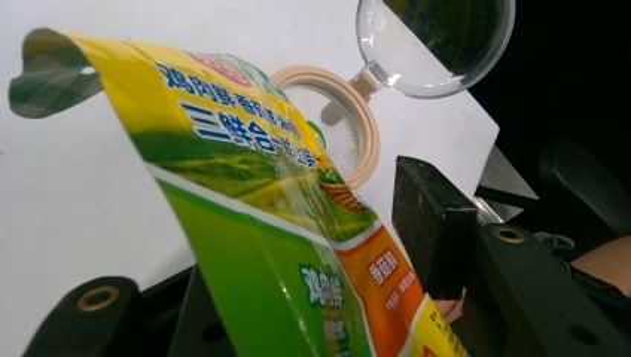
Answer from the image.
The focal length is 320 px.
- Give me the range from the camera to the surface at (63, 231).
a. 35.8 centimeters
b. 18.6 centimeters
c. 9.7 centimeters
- b. 18.6 centimeters
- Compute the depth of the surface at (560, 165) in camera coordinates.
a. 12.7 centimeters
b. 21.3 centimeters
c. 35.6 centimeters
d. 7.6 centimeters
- c. 35.6 centimeters
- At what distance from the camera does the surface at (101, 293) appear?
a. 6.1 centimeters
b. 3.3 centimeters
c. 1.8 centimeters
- a. 6.1 centimeters
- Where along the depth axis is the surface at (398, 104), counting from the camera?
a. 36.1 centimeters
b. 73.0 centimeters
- a. 36.1 centimeters
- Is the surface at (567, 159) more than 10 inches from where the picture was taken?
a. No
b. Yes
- b. Yes
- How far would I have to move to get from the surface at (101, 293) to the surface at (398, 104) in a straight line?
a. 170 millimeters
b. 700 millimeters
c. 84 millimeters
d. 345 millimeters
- d. 345 millimeters
